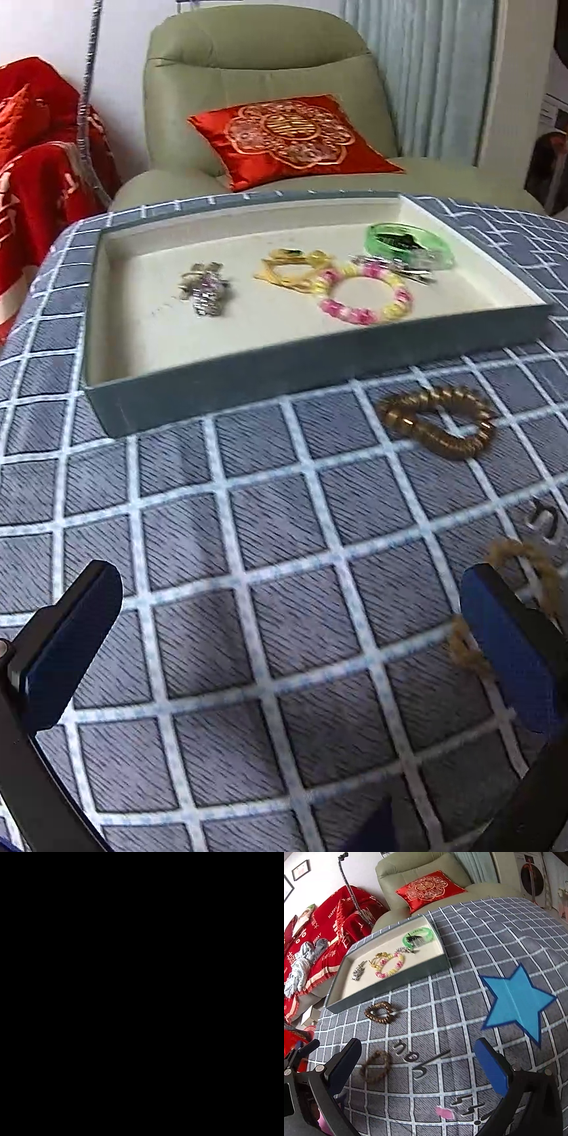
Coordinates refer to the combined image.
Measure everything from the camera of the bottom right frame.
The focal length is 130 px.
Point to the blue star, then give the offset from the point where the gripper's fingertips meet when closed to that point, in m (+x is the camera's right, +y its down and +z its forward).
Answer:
(516, 1002), offset (0.134, -0.033, 0.029)

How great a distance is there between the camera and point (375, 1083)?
0.509 ft

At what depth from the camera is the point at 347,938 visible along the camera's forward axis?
0.778m

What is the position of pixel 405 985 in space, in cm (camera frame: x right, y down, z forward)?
(-3.8, -1.5, 24.3)

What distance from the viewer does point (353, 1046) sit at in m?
0.087

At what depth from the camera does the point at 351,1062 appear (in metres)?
0.079

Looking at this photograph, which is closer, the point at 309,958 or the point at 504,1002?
the point at 504,1002

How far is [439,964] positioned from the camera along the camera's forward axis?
21.7 centimetres

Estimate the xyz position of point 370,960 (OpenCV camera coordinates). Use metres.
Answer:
(-0.155, -0.095, 0.345)

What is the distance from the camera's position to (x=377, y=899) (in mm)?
1231

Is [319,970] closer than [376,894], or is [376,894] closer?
[319,970]

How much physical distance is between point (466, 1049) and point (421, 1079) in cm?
6.7

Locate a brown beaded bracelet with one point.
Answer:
[376, 1065]

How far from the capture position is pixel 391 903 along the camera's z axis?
967mm

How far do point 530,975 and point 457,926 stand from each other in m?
0.209

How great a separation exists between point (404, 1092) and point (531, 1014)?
7.80 inches

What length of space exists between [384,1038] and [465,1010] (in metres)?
0.128

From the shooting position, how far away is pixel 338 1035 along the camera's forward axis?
0.237m

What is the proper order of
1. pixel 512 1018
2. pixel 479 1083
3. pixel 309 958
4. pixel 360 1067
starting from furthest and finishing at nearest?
pixel 309 958, pixel 360 1067, pixel 512 1018, pixel 479 1083
